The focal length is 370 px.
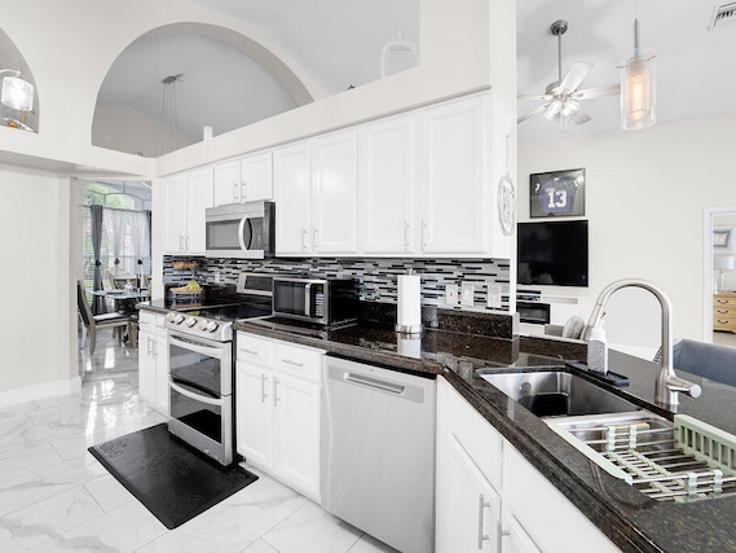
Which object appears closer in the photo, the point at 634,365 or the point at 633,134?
the point at 634,365

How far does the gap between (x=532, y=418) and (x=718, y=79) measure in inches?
189

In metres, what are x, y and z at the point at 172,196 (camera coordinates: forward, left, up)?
(3.93, 2.00, 0.83)

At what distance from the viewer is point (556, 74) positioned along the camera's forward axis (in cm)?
390

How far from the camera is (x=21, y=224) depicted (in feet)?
12.3

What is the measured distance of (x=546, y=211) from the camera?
5.27m

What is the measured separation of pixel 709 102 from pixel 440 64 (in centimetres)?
404

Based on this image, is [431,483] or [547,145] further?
[547,145]

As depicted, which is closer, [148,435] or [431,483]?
[431,483]

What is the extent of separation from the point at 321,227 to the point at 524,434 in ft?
6.69

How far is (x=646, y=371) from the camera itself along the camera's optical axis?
144 cm

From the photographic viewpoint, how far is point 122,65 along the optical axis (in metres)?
4.81

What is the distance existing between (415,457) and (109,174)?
4.05m

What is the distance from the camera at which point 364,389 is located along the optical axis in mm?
1822

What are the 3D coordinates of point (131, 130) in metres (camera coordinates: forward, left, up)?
(6.16, 3.79, 2.35)

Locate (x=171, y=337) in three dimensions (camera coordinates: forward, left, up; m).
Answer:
(2.93, 1.50, -0.47)

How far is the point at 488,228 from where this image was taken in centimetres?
195

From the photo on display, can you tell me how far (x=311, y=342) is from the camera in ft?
6.73

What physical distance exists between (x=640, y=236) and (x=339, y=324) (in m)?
4.37

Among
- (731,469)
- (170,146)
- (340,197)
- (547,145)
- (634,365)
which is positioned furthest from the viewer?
(170,146)

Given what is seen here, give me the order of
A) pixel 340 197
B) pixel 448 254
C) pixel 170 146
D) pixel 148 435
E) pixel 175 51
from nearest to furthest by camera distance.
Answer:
1. pixel 448 254
2. pixel 340 197
3. pixel 148 435
4. pixel 175 51
5. pixel 170 146

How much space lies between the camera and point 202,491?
7.55 feet

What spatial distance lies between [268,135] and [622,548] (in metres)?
3.07
